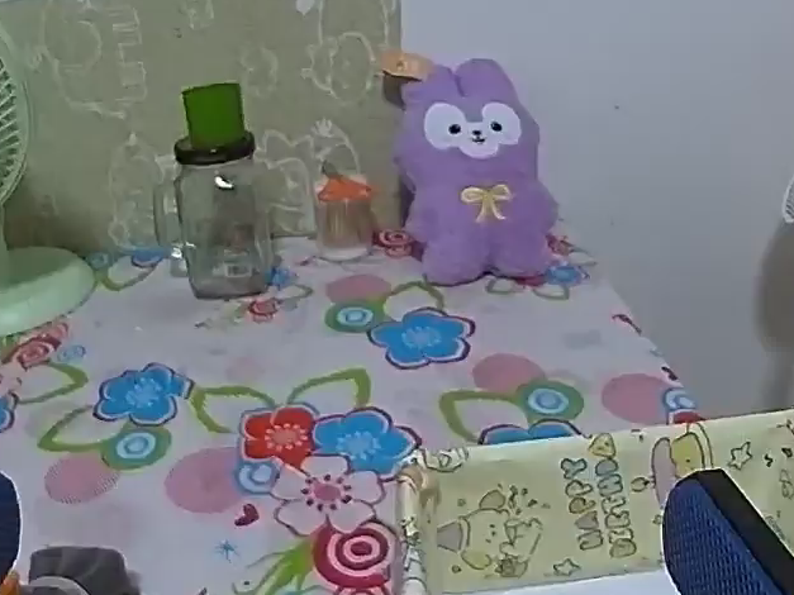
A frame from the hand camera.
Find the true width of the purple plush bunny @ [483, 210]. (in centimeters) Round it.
Maybe 12 cm.
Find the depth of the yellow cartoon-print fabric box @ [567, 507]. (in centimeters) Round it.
About 34 cm.
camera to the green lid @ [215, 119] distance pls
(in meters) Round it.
Roughly 0.67 m from the viewpoint.
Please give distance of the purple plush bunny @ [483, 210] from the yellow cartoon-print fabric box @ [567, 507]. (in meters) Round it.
That's roughly 0.39 m.
